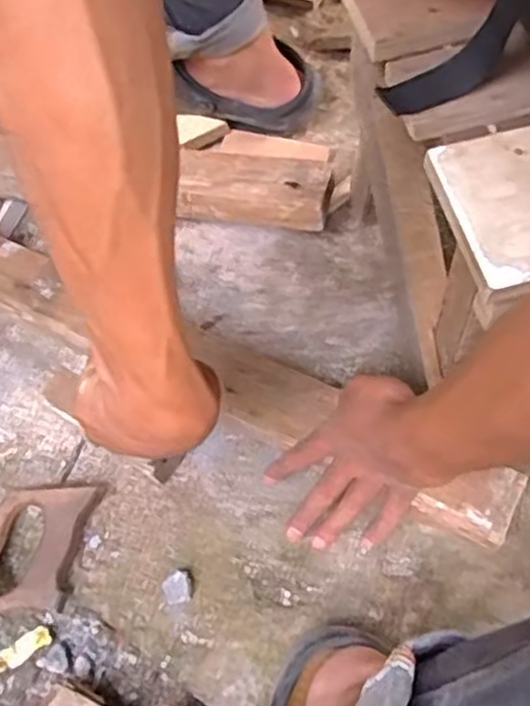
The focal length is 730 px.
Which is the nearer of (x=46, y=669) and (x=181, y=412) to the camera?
(x=181, y=412)

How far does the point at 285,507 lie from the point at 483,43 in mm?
375

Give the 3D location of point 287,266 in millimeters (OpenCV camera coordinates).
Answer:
(22, -87, 708)

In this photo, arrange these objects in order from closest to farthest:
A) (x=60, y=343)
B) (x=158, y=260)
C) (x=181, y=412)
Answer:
(x=158, y=260), (x=181, y=412), (x=60, y=343)

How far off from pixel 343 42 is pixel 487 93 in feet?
1.493

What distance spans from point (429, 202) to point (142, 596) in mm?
380

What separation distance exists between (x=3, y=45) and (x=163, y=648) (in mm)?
466

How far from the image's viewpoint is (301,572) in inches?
23.06

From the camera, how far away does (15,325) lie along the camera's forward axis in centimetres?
69.7

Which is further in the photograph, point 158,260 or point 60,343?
point 60,343

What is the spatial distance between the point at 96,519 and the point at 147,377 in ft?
0.994

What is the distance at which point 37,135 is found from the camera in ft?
0.846

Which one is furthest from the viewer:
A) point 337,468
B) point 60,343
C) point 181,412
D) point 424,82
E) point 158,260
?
point 60,343

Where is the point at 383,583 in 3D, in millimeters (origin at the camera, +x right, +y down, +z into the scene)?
(92, 175, 575)

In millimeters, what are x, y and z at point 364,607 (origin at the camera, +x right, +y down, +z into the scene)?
(76, 191, 567)

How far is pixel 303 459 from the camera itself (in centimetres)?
57.6

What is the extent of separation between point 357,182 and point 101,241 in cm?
44.0

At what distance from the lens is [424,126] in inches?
17.39

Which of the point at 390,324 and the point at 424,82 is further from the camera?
the point at 390,324

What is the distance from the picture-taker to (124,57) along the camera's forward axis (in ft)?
0.820

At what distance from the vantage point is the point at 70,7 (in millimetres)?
228

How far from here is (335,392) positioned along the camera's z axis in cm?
59.6

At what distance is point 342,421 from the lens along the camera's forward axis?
52.8 centimetres
